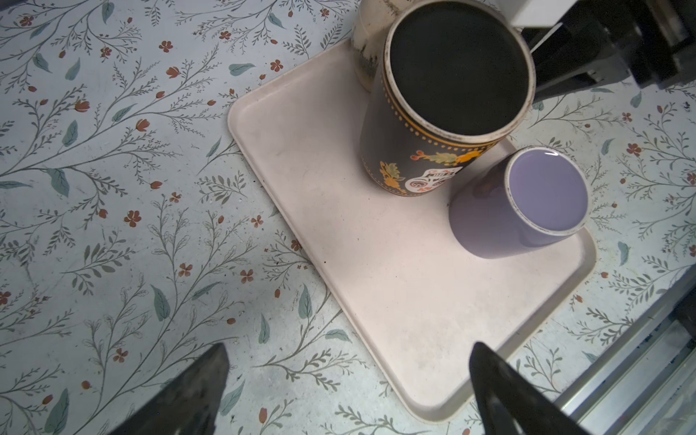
The purple mug near <523, 207> — how far ahead of the fingertips along the approach axis? I need it in millimetres. Roughly is fine. Leave out the unit. Answer: 115
What's the image-vertical offset of the purple mug near <523, 207> from the gripper's line in the wrist camera? I need it in millimetres. Roughly is fine. Answer: 6 up
Tell me whether the black ceramic mug near <455, 80> is left or right of the end effector. Answer: right
How far am I from the tray near <424, 298>, measured at the fingertips? I need it in millimetres. Roughly is fine. Leave out the unit. Answer: 182
What lateral correction lines the TCP up with the purple mug near <523, 207>? I need it in millimetres. Roughly is fine. Answer: 140 right
